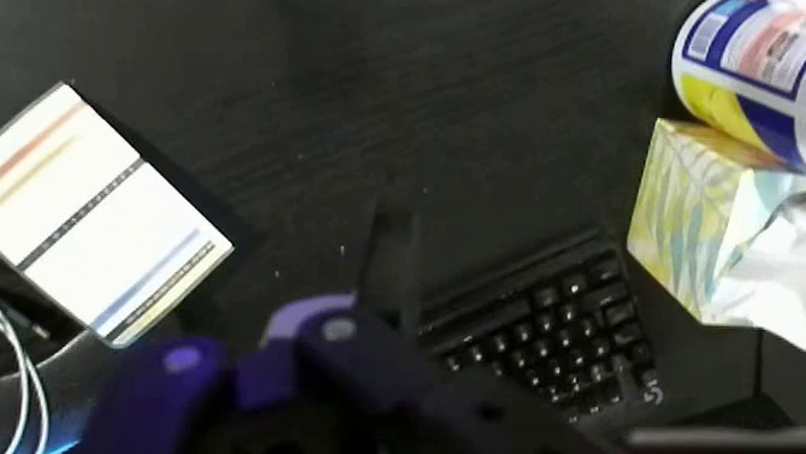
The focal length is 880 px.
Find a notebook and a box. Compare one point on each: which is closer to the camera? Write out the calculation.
Notebook: pixel (82, 211), depth ≈ 56.3 cm
Box: pixel (685, 216), depth ≈ 62.9 cm
Comparison: 56.3 < 62.9
Answer: notebook
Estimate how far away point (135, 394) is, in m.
0.101
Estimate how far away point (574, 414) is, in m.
0.681
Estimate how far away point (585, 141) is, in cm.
67.2
